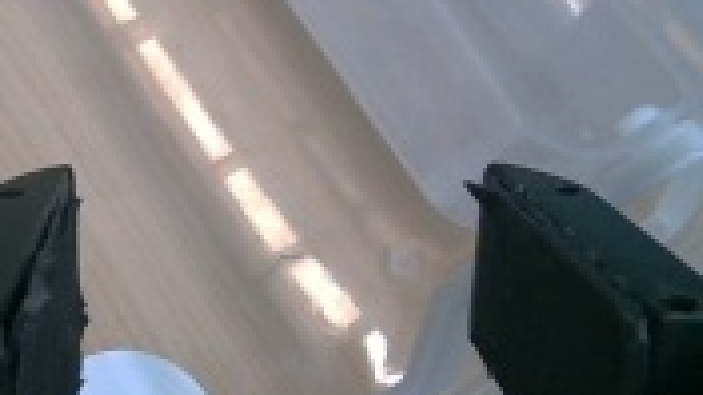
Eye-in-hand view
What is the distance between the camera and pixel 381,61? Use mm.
273mm
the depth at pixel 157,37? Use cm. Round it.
26cm
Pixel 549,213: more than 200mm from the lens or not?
no
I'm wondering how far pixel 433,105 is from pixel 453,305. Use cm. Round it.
6cm
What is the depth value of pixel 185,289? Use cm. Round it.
23cm
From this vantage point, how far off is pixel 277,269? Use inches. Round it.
10in
